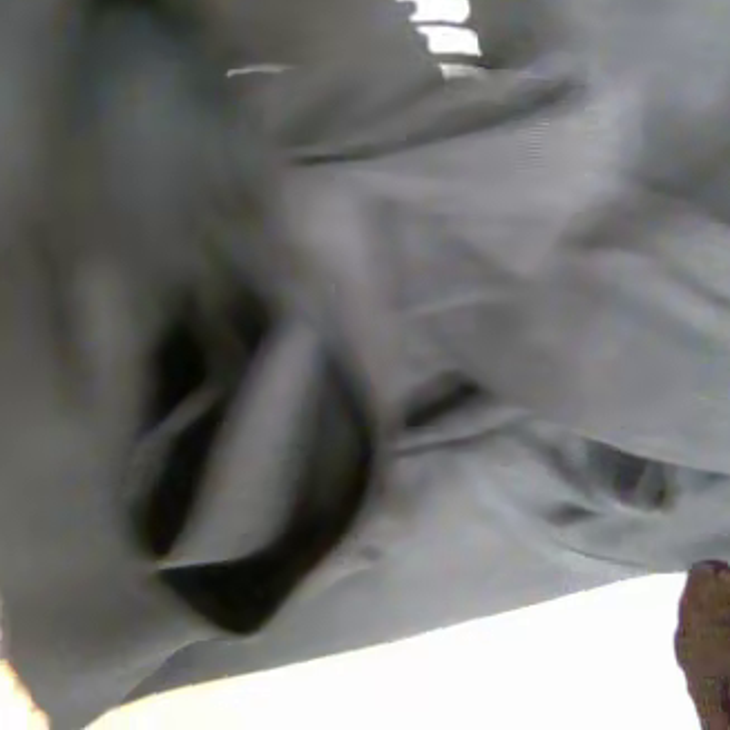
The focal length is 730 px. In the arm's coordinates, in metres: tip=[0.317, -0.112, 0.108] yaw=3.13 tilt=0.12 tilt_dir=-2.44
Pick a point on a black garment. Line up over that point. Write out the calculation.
Black garment: pixel (594, 264)
Where the gripper would land: (296, 308)
Offset right in the picture ≈ 0.081 m
Offset up in the picture ≈ 0.011 m
Picture right, in the arm's axes = (cos(yaw), sin(yaw)) = (cos(3.13), sin(3.13)) = (-1.000, 0.012)
Picture up, in the arm's axes = (-sin(yaw), cos(yaw)) = (-0.012, -1.000)
Move = offset right × picture right + offset up × picture up = 0.081 × (-1.000, 0.012) + 0.011 × (-0.012, -1.000) = (-0.081, -0.010) m
New position = tip + move = (0.317, -0.112) + (-0.081, -0.010) = (0.236, -0.122) m
Distance to move = √((-0.081)² + (-0.010)²) = 0.082 m
Lined up before moving (within 0.02 m)? 0.082 ≥ 0.02, so no
